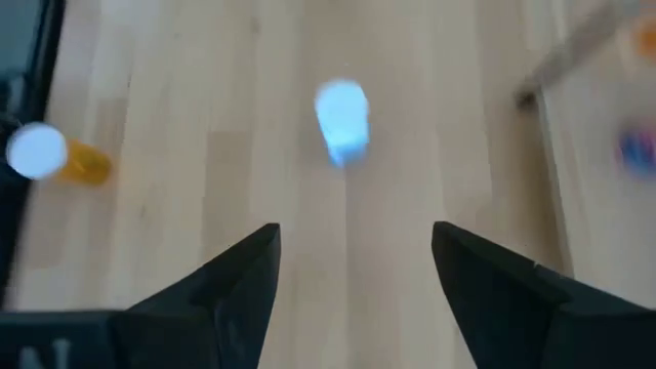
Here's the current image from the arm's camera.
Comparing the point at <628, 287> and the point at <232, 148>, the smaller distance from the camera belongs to the point at <628, 287>.
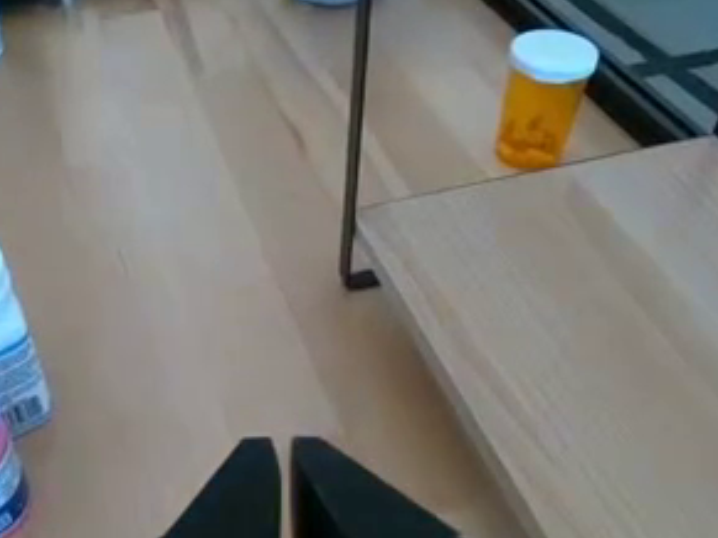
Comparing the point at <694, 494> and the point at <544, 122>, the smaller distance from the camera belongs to the point at <694, 494>.
